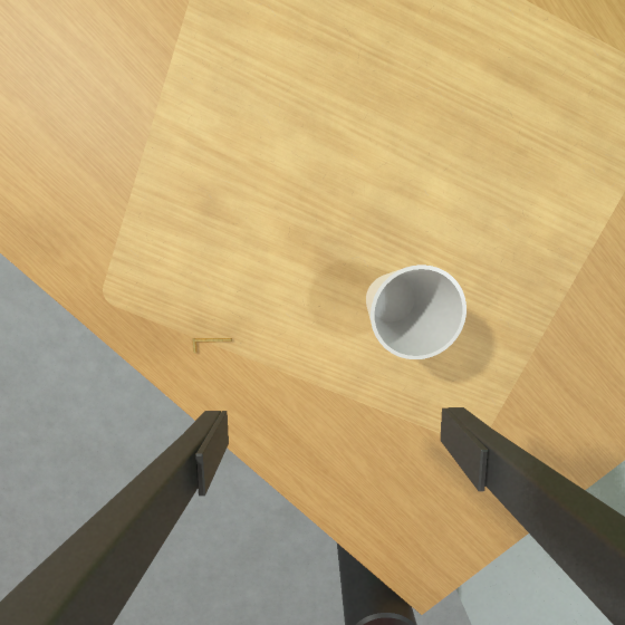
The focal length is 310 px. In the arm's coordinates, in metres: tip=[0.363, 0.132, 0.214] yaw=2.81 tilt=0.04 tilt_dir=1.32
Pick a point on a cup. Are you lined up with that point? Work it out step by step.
Cup: at (416, 310)
Going straight down, the gripper lands at: (318, 323)
Error right in the image ≈ 0.095 m
Error up in the image ≈ 0.015 m
Image right, in the arm's axes = (cos(yaw), sin(yaw)) = (cos(2.81), sin(2.81)) = (-0.946, 0.326)
Image up, in the arm's axes = (-sin(yaw), cos(yaw)) = (-0.326, -0.946)
Move = error right · image right + error up · image up = 0.095 · (-0.946, 0.326) + 0.015 · (-0.326, -0.946) = (-0.095, 0.017) m
New position = tip + move = (0.363, 0.132) + (-0.095, 0.017) = (0.268, 0.149) m
Distance to move = √((-0.095)² + 0.017²) = 0.097 m
Lined up (within 0.02 m)? 0.097 ≥ 0.02, so no
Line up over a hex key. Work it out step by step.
Hex key: at (208, 339)
Going straight down, the gripper lands at: (318, 323)
Error right in the image ≈ -0.115 m
Error up in the image ≈ -0.014 m
Image right, in the arm's axes = (cos(yaw), sin(yaw)) = (cos(2.81), sin(2.81)) = (-0.946, 0.326)
Image up, in the arm's axes = (-sin(yaw), cos(yaw)) = (-0.326, -0.946)
Move = error right · image right + error up · image up = -0.115 · (-0.946, 0.326) + (-0.014) · (-0.326, -0.946) = (0.113, -0.024) m
New position = tip + move = (0.363, 0.132) + (0.113, -0.024) = (0.476, 0.108) m
Distance to move = √(0.113² + (-0.024)²) = 0.116 m
Lined up before the move (within 0.02 m)? 0.116 ≥ 0.02, so no
